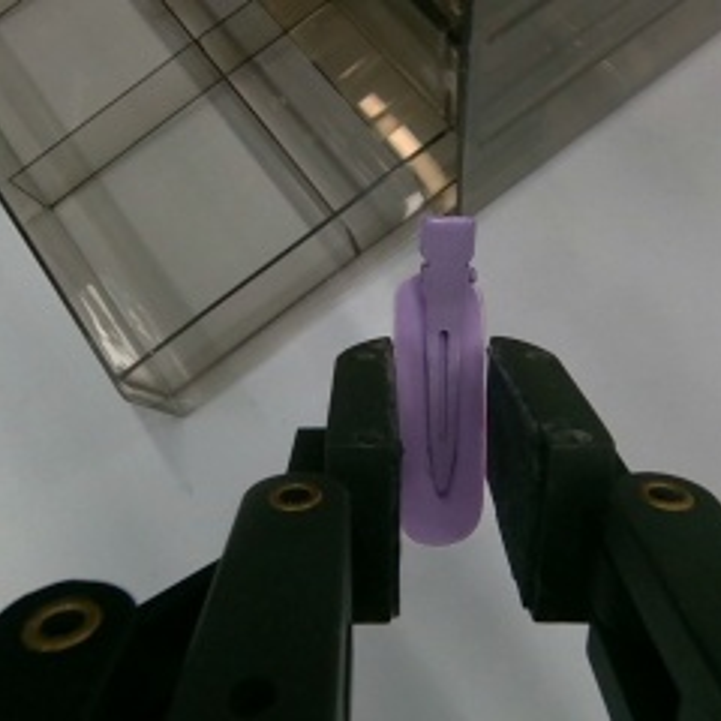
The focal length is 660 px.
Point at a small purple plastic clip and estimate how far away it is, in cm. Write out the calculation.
Pixel: (437, 295)
Edge pixels: (435, 220), (444, 542)
Span in pixels = √((444 − 435)² + (542 − 220)²) = 322 px
Physical span ≈ 4.7 cm
Depth = focal length × physical span ÷ span in pixels = 660 × 4.7 ÷ 322 = 9.6 cm
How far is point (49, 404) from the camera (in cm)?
18.0
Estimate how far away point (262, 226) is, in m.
0.18
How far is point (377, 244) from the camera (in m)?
0.18
